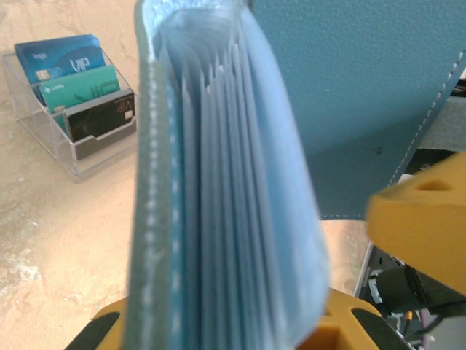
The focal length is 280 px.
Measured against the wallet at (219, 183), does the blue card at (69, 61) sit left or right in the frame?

left

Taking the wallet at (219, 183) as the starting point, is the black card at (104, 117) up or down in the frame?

up

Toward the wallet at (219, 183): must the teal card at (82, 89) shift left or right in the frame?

right

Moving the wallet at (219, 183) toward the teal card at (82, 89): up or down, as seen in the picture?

up

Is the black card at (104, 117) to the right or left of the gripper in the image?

left

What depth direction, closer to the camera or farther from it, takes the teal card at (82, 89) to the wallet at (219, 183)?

closer

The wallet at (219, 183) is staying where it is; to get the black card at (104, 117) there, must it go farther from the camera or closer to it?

closer

